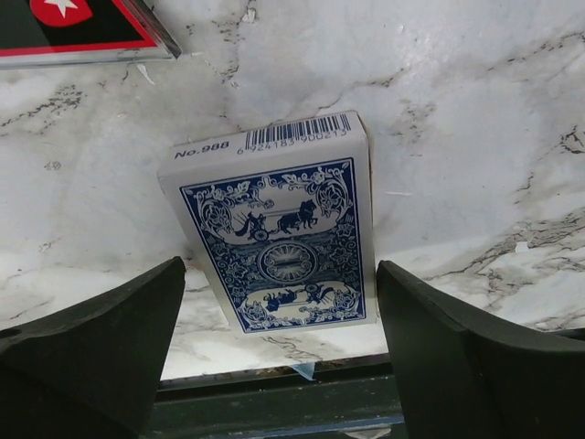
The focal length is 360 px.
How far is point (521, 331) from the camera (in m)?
0.077
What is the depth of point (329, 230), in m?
0.126
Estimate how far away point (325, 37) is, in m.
0.104
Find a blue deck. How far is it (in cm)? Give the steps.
Location: (284, 238)
Edges: (187, 236), (370, 216)
Size in pixels = √((370 - 187)² + (236 - 216)²) = 184 px
Physical size ≈ 6.4 cm
Depth = focal length × physical size / size in pixels = 360 × 6.4 / 184 = 12.5 cm
